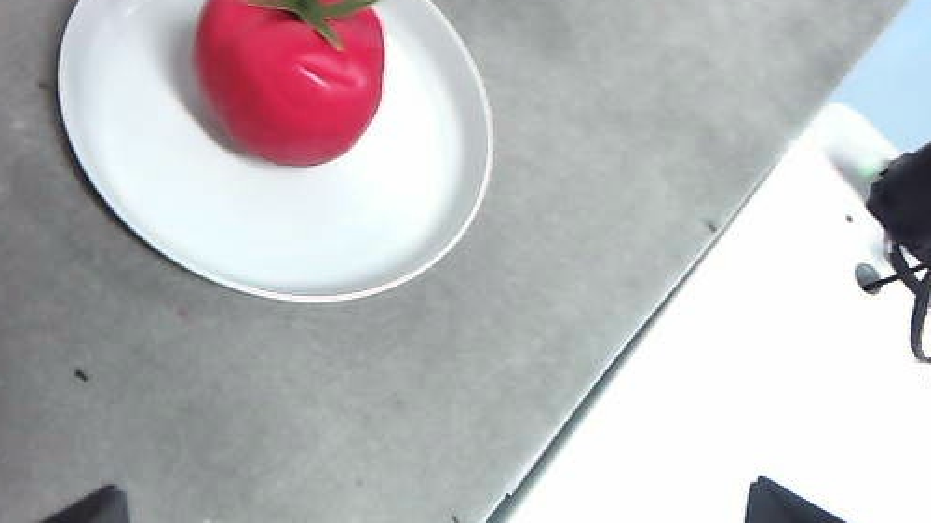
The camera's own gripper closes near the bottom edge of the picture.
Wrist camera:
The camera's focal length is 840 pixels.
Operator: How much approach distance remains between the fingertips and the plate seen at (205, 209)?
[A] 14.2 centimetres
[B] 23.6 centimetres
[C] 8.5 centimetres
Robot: [B]
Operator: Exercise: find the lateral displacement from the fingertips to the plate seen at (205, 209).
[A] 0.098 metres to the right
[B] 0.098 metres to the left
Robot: [B]
